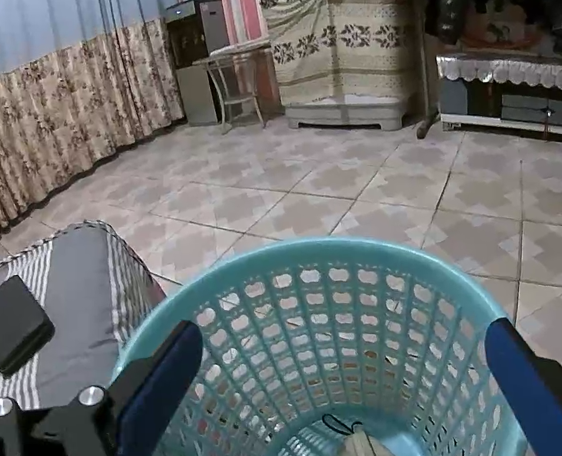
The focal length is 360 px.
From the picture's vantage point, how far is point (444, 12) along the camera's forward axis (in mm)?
1286

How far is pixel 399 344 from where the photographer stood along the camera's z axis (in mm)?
288

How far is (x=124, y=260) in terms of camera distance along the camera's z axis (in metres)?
0.44

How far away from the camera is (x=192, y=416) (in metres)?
0.26

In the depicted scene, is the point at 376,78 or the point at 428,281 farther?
the point at 376,78

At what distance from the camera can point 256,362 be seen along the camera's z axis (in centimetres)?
31.8

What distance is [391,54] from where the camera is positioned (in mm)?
1637

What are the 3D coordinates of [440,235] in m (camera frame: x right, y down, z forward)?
(0.486, 0.025, 1.037)

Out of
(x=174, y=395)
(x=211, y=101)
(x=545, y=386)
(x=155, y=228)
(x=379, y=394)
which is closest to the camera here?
(x=545, y=386)

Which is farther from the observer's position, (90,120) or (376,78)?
(90,120)

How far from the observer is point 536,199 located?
1.06 metres

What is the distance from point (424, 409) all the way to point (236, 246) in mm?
992

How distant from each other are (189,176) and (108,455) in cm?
191.5

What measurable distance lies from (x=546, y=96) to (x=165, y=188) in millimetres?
2007

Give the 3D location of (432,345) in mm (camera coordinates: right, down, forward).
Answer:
(116, 94, 256)

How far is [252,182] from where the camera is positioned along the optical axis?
1643 mm

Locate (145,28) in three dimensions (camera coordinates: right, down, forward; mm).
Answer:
(-1159, -1563, 2458)

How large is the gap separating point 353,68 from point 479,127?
2.513 ft

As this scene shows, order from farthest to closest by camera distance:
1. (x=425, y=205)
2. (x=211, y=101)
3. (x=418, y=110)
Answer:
(x=211, y=101) → (x=418, y=110) → (x=425, y=205)

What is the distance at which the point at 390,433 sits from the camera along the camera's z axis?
337 mm

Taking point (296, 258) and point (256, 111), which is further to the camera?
point (256, 111)

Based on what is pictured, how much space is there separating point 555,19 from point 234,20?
224.8cm

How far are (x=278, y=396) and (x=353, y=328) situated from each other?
113mm
